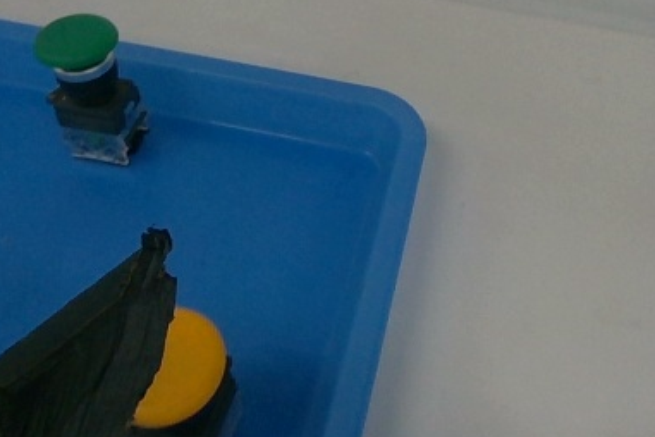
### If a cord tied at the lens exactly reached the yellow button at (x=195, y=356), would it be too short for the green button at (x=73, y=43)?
yes

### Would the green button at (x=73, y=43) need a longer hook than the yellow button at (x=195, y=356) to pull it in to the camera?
yes

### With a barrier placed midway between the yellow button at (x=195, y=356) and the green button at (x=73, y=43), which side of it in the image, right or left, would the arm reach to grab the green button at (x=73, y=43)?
left

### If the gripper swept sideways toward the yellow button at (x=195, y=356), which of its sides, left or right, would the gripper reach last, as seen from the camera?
left

